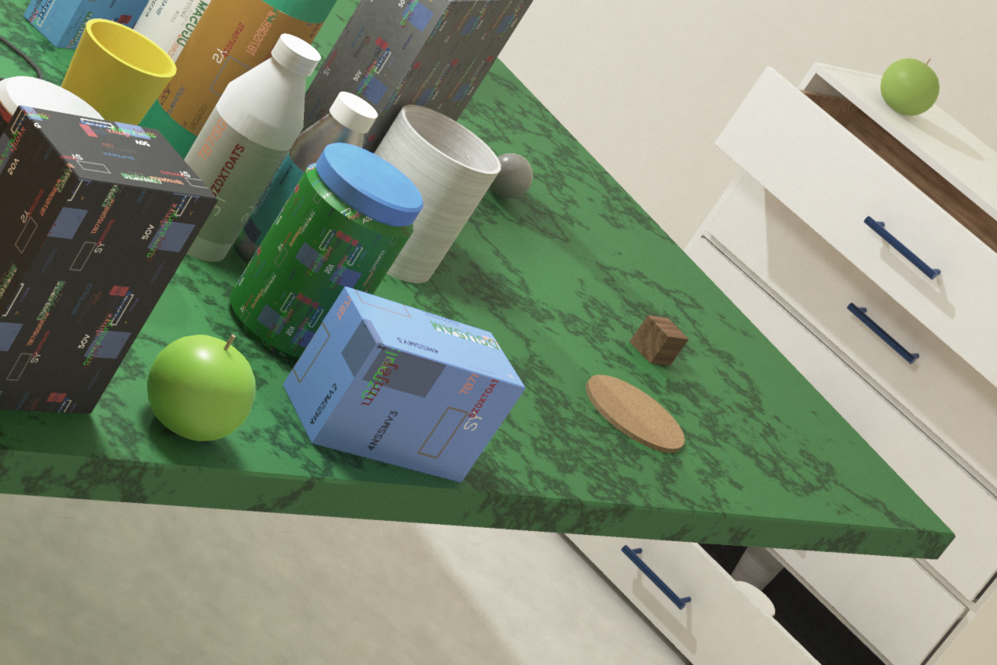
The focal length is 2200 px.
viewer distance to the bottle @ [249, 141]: 1.45 metres
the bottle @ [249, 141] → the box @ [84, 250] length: 0.32 metres
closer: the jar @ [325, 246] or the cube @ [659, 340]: the jar
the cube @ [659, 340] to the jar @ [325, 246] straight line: 0.47 metres
